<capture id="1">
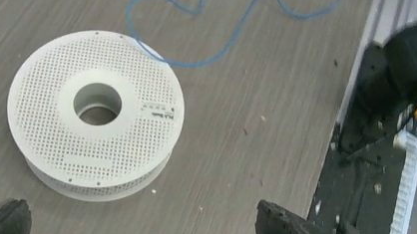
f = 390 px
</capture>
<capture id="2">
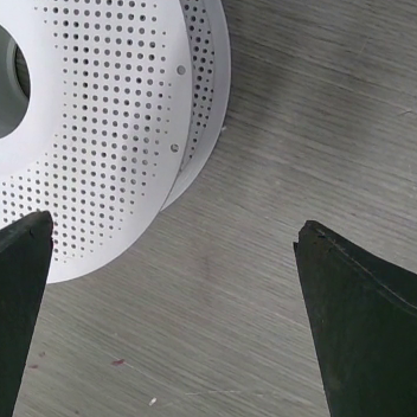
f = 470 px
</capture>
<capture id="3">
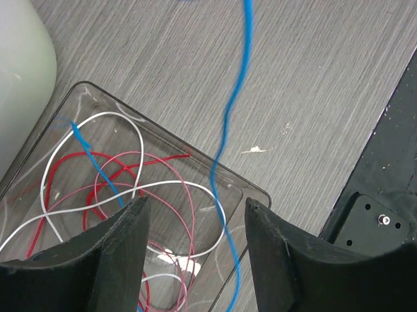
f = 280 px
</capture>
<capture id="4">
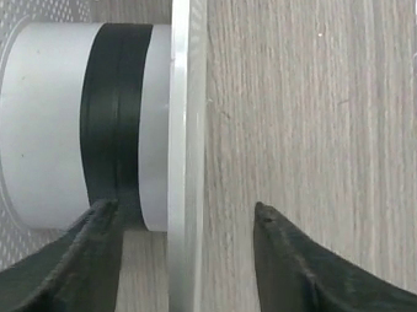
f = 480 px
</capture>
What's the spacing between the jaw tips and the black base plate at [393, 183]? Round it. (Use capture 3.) About 0.24 meters
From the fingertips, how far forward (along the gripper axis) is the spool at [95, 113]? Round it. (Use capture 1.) About 0.29 meters
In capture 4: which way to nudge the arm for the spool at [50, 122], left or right Left
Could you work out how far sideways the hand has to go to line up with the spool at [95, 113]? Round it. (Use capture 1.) 0.07 meters left
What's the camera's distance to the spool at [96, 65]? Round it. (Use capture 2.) About 0.18 meters
